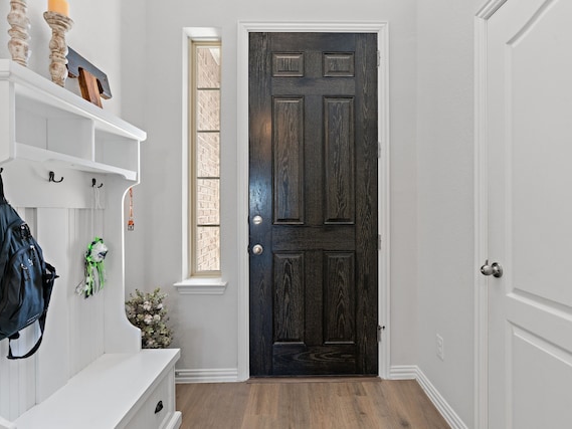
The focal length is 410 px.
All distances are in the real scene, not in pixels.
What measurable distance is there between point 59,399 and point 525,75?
2.08m

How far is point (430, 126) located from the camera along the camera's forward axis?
2.47 meters

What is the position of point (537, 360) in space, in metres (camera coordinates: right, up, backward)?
(0.85, -0.49, -1.38)

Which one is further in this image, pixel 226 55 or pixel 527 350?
pixel 226 55

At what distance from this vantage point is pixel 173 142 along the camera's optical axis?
2747 millimetres

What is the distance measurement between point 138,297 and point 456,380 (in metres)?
1.81

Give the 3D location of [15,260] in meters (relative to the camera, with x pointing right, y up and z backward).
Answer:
(-0.81, -0.14, -1.26)

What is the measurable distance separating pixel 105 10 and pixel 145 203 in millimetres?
1138

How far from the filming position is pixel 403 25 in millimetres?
2735

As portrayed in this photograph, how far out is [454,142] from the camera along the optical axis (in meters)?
2.10

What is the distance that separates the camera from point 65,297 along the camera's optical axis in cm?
172

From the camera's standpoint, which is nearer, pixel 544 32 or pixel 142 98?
pixel 544 32

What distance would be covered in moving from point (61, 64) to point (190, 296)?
1.63 meters

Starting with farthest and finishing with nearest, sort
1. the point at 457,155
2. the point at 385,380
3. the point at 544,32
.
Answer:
the point at 385,380
the point at 457,155
the point at 544,32

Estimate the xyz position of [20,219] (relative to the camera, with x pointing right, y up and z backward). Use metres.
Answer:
(-0.84, -0.02, -1.34)

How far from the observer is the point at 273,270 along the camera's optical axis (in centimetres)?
273

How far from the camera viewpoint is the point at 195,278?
2866 mm

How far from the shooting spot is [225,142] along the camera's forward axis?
2.74m

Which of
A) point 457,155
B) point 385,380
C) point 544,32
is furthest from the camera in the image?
point 385,380

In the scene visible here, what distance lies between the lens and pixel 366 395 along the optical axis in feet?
8.14

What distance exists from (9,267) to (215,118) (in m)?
1.87

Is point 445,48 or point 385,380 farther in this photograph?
point 385,380

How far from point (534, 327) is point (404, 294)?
1.36 m
